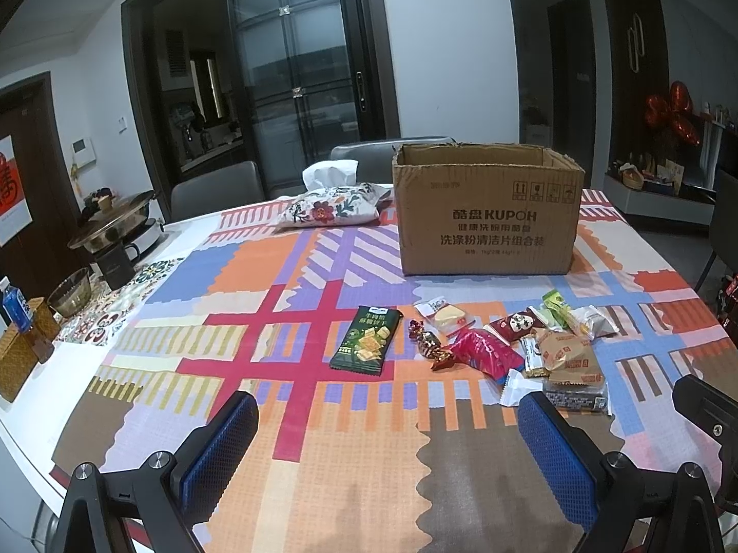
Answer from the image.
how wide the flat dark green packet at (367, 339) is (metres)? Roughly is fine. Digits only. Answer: 0.05
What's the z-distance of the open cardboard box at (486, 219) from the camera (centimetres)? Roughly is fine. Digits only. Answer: 35
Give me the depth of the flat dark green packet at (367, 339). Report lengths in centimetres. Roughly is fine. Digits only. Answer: 32
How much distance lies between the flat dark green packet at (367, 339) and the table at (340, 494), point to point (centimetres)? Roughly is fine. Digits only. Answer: 16
